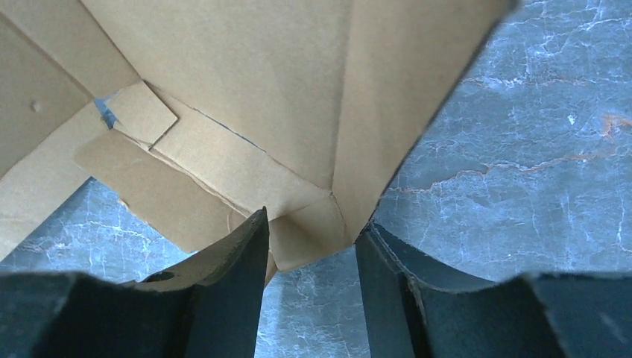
For the cardboard strip at (45, 178), what's the left/right correction for the gripper? Measure in centimetres.
=> left: 14.4 cm
Ignoring left-right and up-down, how far ahead of the fingers along the gripper's pointing direction is the cardboard strip at (45, 178)? Measure in centimetres.
=> ~2.8 cm
